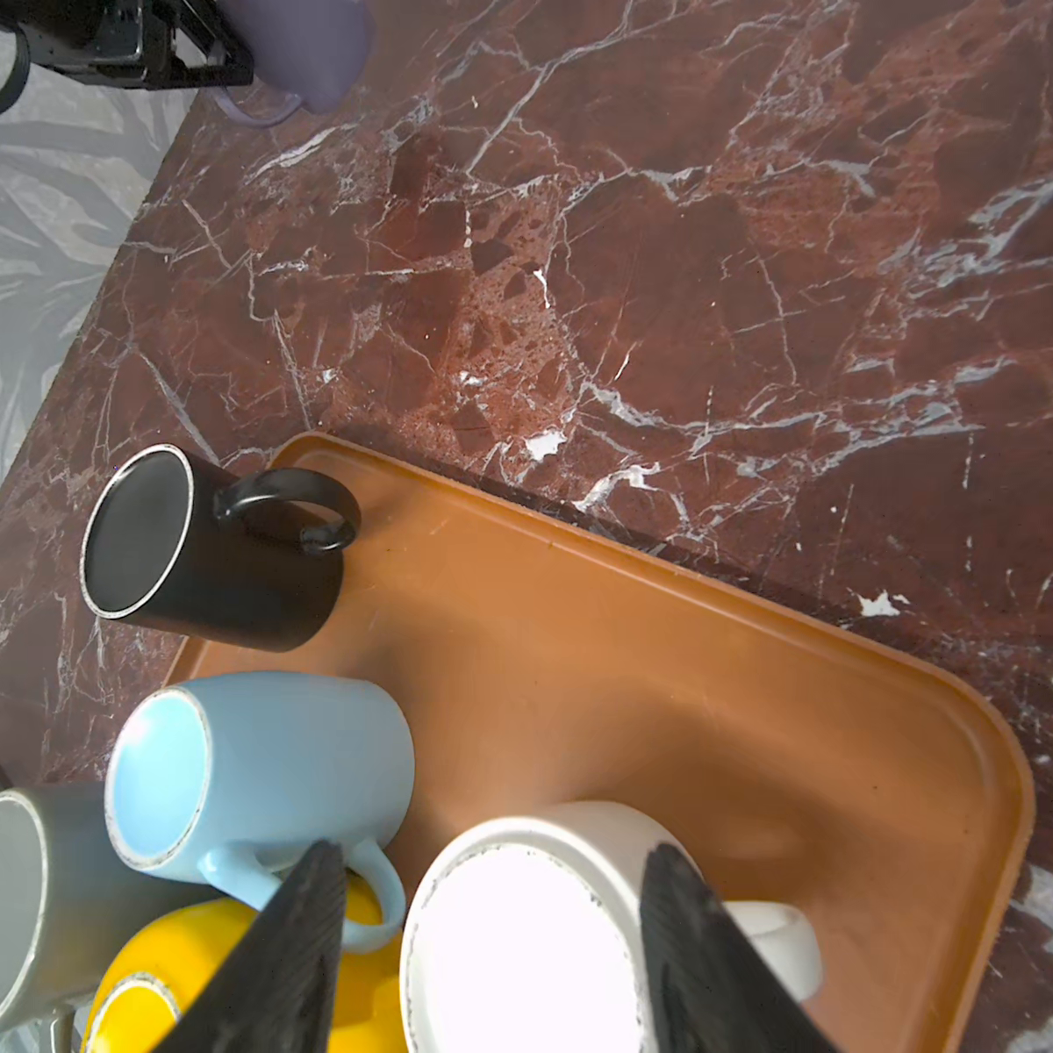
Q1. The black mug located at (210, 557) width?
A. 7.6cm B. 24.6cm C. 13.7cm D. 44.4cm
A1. A. 7.6cm

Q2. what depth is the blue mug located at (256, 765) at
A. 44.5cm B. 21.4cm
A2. B. 21.4cm

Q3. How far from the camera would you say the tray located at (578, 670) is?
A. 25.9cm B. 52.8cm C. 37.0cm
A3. A. 25.9cm

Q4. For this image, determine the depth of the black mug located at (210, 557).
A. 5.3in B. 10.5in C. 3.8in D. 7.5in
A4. B. 10.5in

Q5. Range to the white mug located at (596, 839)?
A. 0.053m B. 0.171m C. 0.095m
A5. B. 0.171m

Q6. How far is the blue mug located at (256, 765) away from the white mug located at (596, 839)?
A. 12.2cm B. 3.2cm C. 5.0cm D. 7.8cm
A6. A. 12.2cm

